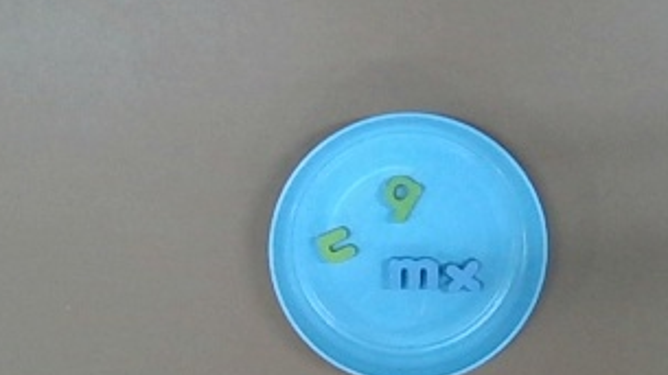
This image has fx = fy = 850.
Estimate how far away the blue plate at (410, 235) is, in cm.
61.3
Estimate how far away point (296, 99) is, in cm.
62.3
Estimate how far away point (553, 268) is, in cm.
63.6
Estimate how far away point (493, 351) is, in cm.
61.8
